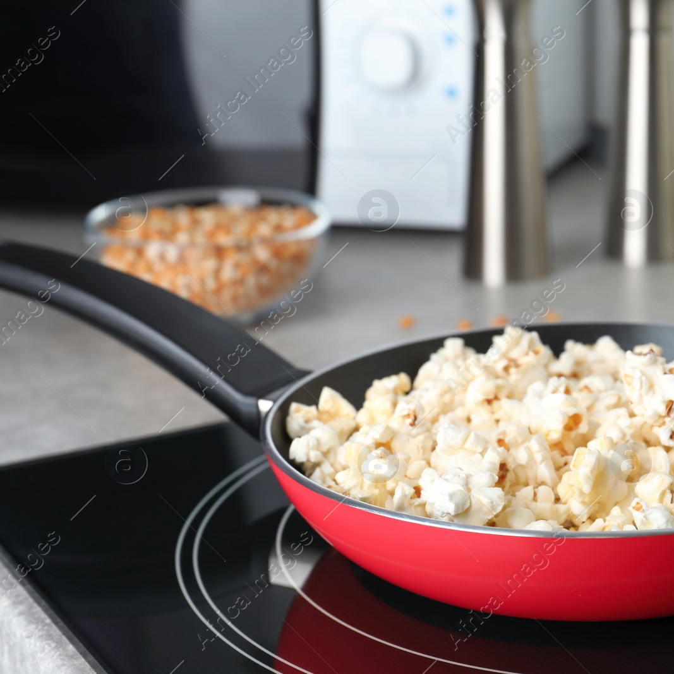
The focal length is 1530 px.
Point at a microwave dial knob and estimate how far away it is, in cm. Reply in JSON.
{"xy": [389, 59], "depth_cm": 99.9}
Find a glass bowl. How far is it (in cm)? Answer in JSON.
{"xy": [215, 242], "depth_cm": 86.7}
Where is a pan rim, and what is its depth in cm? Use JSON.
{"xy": [649, 532], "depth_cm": 49.7}
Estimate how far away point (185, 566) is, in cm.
58.5
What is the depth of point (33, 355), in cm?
85.0
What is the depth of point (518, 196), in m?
0.945
